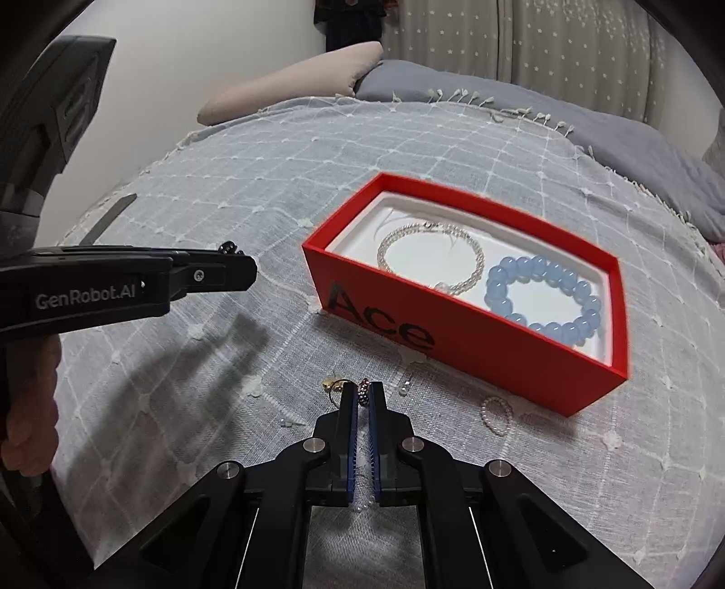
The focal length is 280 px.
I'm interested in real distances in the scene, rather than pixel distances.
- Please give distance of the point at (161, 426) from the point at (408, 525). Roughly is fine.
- ~16 cm.
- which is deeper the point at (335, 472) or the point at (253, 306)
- The point at (253, 306).
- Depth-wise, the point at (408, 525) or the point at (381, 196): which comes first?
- The point at (408, 525).
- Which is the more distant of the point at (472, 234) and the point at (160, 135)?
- The point at (160, 135).
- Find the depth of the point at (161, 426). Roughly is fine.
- ~14 cm.
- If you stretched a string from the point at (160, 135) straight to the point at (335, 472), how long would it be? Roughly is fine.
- ~155 cm.
